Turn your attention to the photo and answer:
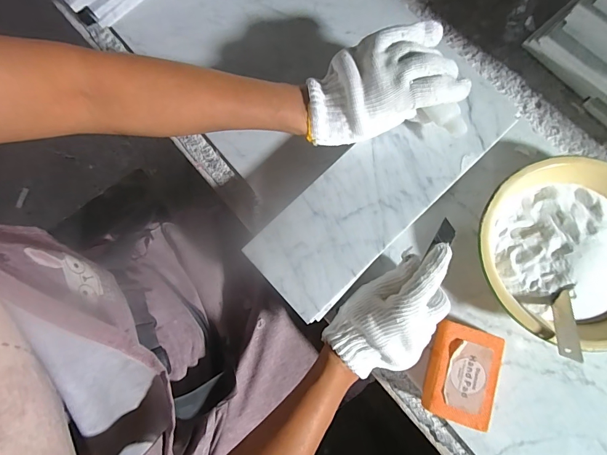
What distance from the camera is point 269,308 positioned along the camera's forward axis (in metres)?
0.49

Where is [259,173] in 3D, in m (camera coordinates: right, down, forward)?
(-0.054, -0.066, 0.433)

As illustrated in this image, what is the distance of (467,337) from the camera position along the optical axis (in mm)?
357

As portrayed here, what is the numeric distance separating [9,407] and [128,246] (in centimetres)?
26.3

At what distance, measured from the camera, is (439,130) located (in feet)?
1.24

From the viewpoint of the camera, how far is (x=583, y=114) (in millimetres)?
443

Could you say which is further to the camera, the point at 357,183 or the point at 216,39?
the point at 216,39

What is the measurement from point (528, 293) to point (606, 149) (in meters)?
0.23

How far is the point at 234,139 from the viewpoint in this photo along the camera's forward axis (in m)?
0.44

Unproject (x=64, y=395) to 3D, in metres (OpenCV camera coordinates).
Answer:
(-0.139, 0.098, 0.205)

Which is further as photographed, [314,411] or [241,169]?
[241,169]

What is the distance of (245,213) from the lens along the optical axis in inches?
17.36

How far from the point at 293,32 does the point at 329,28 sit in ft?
0.16

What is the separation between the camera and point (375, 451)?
117.4 centimetres

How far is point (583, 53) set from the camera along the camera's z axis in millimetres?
390

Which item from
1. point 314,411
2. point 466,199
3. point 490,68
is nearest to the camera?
point 314,411

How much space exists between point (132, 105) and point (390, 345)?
1.037ft

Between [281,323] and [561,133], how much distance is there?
43.4 centimetres

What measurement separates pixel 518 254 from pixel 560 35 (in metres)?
0.25

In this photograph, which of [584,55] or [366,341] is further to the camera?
[584,55]

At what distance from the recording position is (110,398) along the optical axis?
0.781ft

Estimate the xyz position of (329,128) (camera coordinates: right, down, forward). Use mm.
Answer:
(26, -99, 349)

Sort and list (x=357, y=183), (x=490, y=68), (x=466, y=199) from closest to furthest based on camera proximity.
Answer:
(x=357, y=183)
(x=466, y=199)
(x=490, y=68)
